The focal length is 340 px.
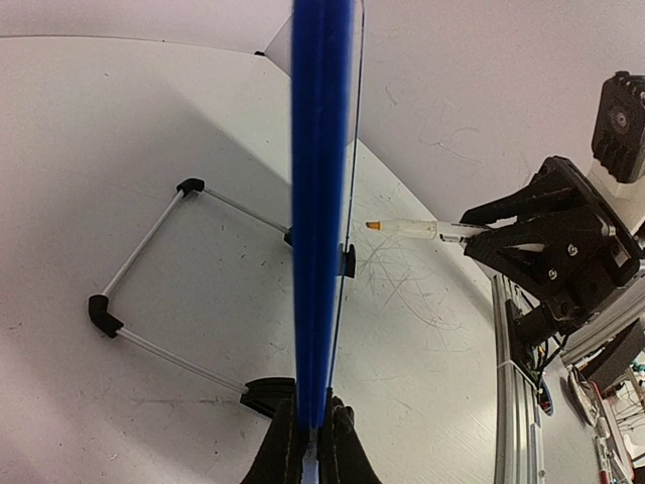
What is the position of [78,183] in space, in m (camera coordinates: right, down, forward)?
(-0.170, -0.038, 0.206)

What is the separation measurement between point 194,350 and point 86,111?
0.236 metres

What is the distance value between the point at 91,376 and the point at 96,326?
0.029 meters

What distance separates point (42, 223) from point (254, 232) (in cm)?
17.5

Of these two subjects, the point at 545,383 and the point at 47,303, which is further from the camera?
the point at 545,383

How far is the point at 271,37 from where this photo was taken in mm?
702

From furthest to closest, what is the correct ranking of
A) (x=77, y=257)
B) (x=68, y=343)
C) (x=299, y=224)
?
(x=77, y=257)
(x=68, y=343)
(x=299, y=224)

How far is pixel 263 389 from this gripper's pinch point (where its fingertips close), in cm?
11.5

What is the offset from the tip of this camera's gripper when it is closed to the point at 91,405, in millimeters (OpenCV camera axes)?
(-110, 32, 37)

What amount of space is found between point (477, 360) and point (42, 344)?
0.462 m

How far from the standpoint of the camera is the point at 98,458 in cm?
11.6

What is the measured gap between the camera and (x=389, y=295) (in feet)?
1.215

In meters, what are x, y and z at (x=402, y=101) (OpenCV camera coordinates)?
(0.186, -0.281, 0.667)

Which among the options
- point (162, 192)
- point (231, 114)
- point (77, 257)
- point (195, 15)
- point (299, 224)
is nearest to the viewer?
point (299, 224)

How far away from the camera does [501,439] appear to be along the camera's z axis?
1.037 ft

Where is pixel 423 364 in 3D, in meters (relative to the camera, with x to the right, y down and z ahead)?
(0.113, 0.133, 0.326)

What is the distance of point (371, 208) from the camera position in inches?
19.38

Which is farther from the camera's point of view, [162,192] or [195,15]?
[195,15]

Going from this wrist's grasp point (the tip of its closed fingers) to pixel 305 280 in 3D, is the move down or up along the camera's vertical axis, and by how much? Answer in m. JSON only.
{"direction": "up", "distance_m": 0.045}

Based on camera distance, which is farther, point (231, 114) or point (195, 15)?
point (195, 15)

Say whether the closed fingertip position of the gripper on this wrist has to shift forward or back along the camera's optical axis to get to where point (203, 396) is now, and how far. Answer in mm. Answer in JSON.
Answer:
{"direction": "forward", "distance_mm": 81}

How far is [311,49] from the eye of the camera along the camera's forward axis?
32 millimetres

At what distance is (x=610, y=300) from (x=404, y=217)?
0.414m

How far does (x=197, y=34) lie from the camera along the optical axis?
20.75 inches

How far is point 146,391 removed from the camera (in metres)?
0.155

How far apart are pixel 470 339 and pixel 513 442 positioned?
0.521 feet

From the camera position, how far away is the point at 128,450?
0.128m
